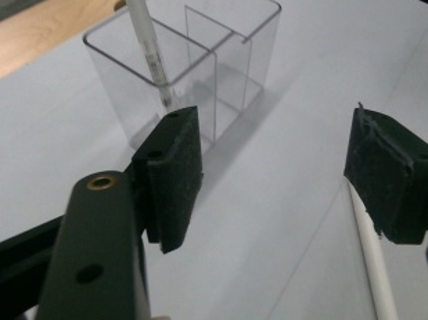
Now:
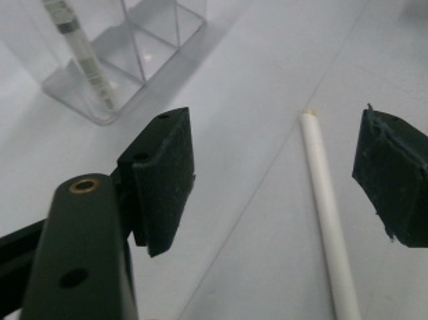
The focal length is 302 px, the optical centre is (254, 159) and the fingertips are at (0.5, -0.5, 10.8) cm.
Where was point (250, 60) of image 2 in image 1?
[301, 123]
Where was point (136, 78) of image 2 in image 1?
[207, 137]
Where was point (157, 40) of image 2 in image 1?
[224, 105]
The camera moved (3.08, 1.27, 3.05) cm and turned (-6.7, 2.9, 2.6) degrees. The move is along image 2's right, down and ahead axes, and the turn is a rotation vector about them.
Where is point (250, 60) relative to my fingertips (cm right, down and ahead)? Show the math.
In image 1: (301, 123)
Lens distortion: small
Without the rotation = (301, 123) rotated by (6.7, -2.9, -2.6) degrees = (284, 85)
Disparity in x = 284 - 250 = 34 px
Pixels from centre = 284 - 254 = 30 px
Depth = (focal length * move right - pixels from centre * move ahead) / disparity = (302 * 3.08 - 30 * 3.05) / 34 = (930.16 - 91.5) / 34 = 838.66 / 34 = 24.7 cm
Right of the camera = (x - centre x) * depth / focal length = (250 - 254) * 24.7 / 302 = -0.3 cm
Down from the camera = (y - centre y) * depth / focal length = (60 - 159) * 24.7 / 302 = -8.1 cm
From the fingertips = (right, down, depth) - fingertips = (-0.3, -8.1, 24.7) - (0.5, -0.5, 10.8) = (-0.8, -7.6, 13.9) cm
Is that point where the fingertips would close? no
